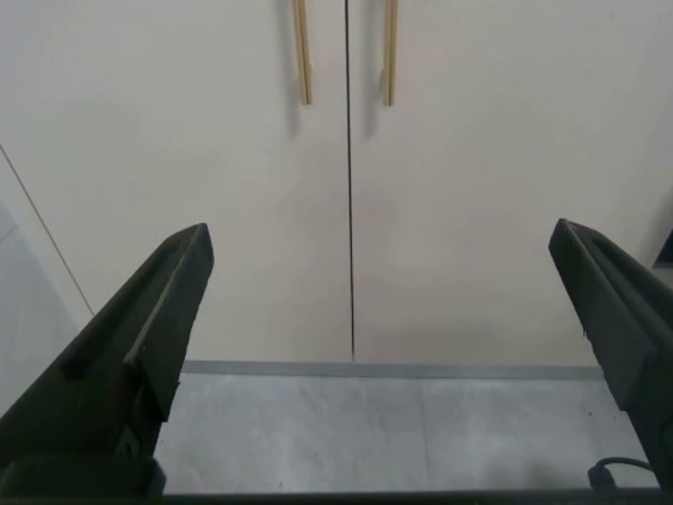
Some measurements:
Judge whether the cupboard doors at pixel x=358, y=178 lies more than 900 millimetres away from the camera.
no
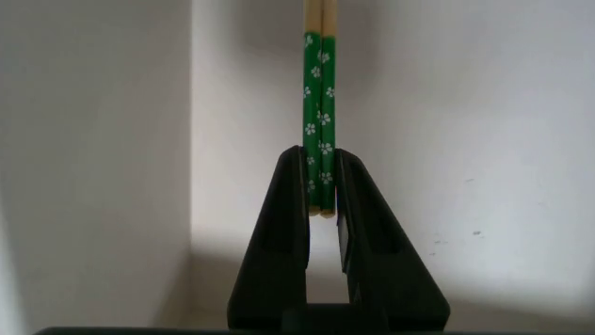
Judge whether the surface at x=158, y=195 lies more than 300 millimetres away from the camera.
no
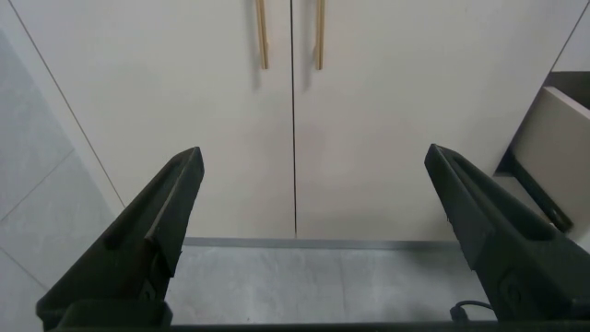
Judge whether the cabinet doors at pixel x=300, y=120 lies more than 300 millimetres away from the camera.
yes
